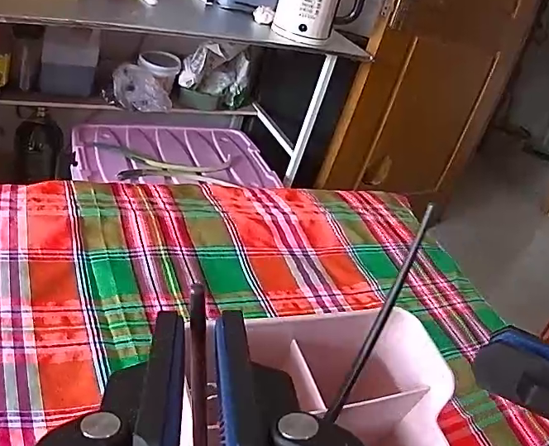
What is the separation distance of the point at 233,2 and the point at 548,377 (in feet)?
4.380

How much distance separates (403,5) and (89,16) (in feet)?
2.678

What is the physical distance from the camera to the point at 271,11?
4.037ft

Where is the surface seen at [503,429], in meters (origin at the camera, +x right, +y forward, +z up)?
(0.222, 0.421, -0.195)

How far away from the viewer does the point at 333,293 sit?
0.513 m

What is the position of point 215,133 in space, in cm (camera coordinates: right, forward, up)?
(-17.9, 153.8, 27.3)

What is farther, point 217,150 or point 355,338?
point 217,150

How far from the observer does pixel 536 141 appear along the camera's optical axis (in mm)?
3639

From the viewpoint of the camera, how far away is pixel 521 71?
3214 millimetres

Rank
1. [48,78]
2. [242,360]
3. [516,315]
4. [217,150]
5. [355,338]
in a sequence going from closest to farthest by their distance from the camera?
[242,360] → [355,338] → [48,78] → [217,150] → [516,315]

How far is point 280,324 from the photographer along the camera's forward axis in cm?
26.3

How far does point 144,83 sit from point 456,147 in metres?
1.204

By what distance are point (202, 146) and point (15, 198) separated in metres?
0.996

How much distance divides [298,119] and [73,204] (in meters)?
1.014

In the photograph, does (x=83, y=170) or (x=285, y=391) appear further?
(x=83, y=170)

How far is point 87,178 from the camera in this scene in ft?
3.819

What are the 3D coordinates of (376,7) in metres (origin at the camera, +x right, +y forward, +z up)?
(0.360, 1.580, 0.714)

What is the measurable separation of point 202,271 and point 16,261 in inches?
6.83

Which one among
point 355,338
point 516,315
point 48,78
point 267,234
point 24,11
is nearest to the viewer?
point 355,338

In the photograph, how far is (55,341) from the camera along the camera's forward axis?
35.7 cm

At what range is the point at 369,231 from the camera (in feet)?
2.051

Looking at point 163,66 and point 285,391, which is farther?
point 163,66

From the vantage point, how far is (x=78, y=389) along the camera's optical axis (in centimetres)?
33.1
